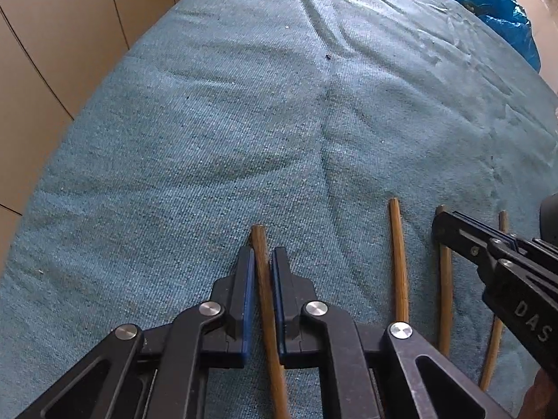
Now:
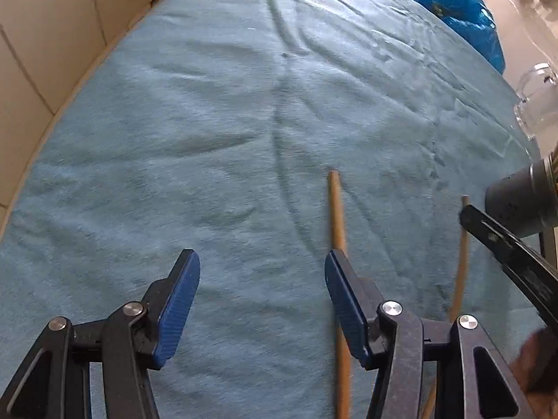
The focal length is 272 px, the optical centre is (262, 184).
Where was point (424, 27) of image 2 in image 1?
[464, 26]
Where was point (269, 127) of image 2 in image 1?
[316, 145]
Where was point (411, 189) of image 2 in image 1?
[472, 214]
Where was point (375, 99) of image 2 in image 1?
[431, 109]
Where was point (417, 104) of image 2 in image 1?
[471, 112]
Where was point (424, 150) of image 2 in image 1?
[483, 166]
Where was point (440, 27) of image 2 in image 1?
[479, 26]
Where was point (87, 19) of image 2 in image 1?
[109, 29]
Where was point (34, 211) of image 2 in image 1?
[33, 248]
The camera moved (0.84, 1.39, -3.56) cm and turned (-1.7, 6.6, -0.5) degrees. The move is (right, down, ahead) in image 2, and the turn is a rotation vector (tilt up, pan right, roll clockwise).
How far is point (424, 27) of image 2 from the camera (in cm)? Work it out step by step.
Match in image 1: (464, 26)
Lens distortion: too large to triangulate
Estimated depth ~ 33.0 cm
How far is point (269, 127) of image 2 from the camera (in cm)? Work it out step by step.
Match in image 1: (316, 145)
Lens distortion: small
With the camera's turn undone = (316, 145) rotated by (1.7, -6.6, 0.5) degrees = (285, 138)
Shift in x = 285 - 269 = 16 px
Pixels from centre = 285 - 262 = 23 px
Depth = (focal length * move right - pixels from centre * move ahead) / shift = (272 * 0.84 - 23 * (-3.56)) / 16 = (228.48 - (-81.88)) / 16 = 310.36 / 16 = 19.4 cm
